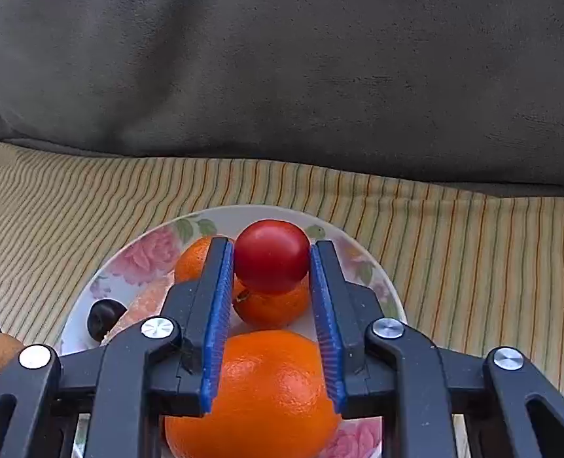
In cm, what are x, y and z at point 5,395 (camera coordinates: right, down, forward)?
(-5.0, 3.4, 5.7)

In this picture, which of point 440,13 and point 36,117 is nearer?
point 440,13

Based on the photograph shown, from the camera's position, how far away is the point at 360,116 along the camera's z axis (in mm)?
235

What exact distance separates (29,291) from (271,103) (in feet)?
0.738

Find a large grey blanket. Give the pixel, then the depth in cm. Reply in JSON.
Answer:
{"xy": [330, 12], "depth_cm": 18.5}

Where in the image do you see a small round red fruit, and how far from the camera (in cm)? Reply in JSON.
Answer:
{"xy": [271, 265], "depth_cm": 12.1}

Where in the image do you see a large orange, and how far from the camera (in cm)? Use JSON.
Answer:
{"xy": [253, 407], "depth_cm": 13.3}

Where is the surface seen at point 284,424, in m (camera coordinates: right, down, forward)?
(0.002, 0.070, 0.131)

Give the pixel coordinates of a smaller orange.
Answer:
(274, 303)

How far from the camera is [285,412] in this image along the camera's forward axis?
0.436 feet

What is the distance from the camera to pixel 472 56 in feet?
0.585

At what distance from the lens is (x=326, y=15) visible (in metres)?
0.187

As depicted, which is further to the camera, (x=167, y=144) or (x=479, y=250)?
(x=167, y=144)

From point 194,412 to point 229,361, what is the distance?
0.077 metres

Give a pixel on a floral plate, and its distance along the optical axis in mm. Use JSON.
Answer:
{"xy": [362, 260], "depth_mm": 200}

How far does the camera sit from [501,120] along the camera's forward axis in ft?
0.656

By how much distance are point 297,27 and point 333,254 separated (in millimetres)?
141

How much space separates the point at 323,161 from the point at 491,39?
140mm

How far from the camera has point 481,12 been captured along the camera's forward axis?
0.158m

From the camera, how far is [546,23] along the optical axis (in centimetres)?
14.9

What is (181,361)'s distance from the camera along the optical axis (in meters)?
0.078

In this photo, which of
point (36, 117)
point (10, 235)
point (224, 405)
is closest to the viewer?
point (224, 405)
